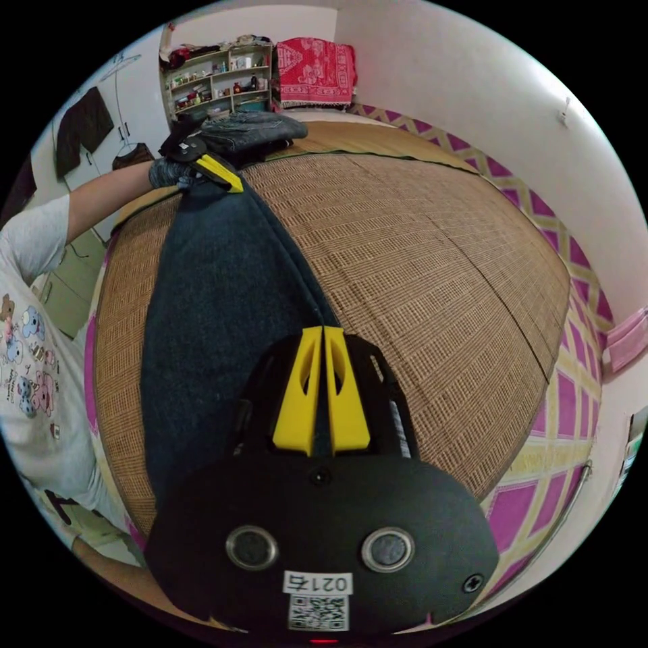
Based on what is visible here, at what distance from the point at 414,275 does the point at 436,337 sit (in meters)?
0.121

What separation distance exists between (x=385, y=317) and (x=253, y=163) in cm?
61.9

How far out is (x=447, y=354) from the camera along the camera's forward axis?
26.4cm

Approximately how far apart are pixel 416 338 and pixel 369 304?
0.285ft

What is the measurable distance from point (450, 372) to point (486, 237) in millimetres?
545

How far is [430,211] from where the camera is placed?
1.457 ft

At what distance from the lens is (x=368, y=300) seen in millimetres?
282

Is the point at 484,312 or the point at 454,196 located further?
the point at 454,196

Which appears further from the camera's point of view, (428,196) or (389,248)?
(428,196)

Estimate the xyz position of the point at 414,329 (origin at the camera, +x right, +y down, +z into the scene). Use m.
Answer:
(0.131, 0.000, 0.272)

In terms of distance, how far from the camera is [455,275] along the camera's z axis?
1.124 ft

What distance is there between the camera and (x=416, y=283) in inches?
12.28

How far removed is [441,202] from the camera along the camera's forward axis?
0.499 meters

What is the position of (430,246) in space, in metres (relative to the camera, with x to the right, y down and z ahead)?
(0.230, -0.183, 0.366)

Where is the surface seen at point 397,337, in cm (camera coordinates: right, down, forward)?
(10.0, 1.2, 26.2)

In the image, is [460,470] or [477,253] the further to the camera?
[477,253]

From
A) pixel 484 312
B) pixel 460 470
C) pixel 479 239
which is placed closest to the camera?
pixel 460 470

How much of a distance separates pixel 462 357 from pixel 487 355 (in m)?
0.070

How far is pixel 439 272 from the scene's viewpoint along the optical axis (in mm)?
335

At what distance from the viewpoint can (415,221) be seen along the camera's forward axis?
402 mm

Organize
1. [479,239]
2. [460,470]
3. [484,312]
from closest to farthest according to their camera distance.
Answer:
[460,470] → [484,312] → [479,239]

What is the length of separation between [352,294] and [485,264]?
16.51 inches

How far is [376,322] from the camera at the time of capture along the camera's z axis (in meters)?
0.268
